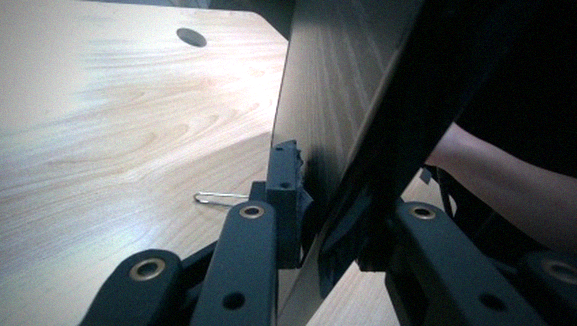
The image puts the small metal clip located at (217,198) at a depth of 30.8 cm.
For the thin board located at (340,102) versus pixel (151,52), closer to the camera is the thin board located at (340,102).
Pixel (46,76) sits 30.0 cm from the camera.
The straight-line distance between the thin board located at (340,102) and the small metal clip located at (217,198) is 25.2 cm.
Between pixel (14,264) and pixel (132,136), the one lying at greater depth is pixel (132,136).
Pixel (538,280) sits 5.8 cm from the camera.
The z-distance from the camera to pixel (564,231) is 35.5 cm.
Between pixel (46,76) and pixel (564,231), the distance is 60.8 cm.
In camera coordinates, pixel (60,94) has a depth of 29.5 cm.
